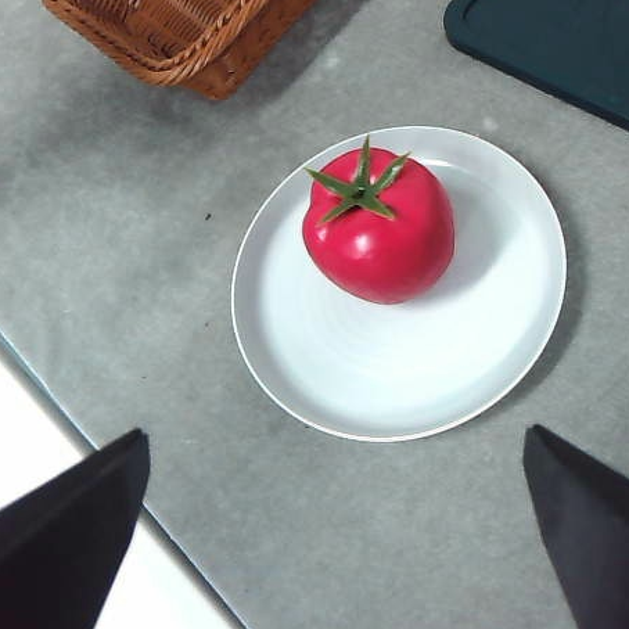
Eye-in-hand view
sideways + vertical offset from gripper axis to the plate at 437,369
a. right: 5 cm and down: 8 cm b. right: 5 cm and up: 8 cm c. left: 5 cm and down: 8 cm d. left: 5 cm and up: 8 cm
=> a. right: 5 cm and down: 8 cm
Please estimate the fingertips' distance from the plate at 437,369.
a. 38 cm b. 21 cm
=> b. 21 cm
